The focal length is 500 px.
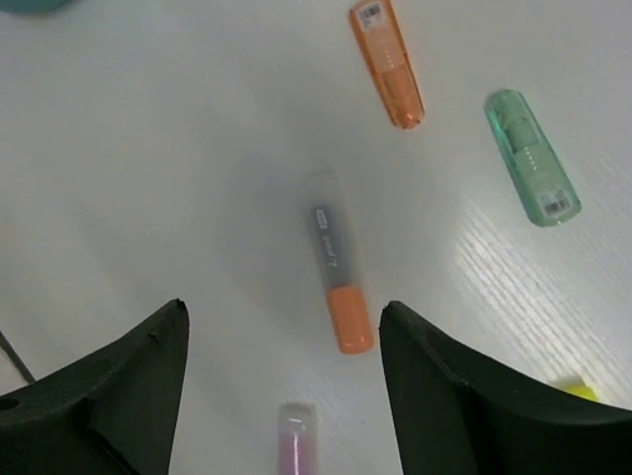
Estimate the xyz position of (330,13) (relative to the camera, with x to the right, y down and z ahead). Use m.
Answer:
(0.009, -0.148, 0.326)

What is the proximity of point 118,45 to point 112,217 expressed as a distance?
127mm

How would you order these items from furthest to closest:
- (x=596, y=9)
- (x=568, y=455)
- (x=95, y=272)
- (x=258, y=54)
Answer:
(x=95, y=272) > (x=258, y=54) > (x=596, y=9) > (x=568, y=455)

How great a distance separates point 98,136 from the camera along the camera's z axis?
36.8cm

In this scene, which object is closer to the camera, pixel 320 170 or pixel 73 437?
pixel 73 437

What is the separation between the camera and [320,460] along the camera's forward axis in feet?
1.131

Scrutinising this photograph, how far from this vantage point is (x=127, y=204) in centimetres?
36.6

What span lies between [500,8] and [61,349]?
400 millimetres

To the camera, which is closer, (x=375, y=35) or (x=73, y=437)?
(x=73, y=437)

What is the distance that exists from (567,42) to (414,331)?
0.855 ft

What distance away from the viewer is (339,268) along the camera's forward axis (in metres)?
0.322

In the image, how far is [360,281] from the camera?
32.9cm

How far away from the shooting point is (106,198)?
37.0cm

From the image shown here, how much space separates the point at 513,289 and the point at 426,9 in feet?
0.601

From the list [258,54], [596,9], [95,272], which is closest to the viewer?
[596,9]

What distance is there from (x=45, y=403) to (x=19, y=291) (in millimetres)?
378

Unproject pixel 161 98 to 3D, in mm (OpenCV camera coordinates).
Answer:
(-112, -101, 355)

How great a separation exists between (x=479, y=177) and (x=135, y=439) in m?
0.269

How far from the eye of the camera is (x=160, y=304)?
0.365 m

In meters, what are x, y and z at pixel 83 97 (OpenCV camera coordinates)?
(-0.177, -0.107, 0.369)

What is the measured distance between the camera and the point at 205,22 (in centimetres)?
34.5

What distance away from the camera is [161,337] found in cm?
11.4

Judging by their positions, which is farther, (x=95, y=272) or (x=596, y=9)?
(x=95, y=272)
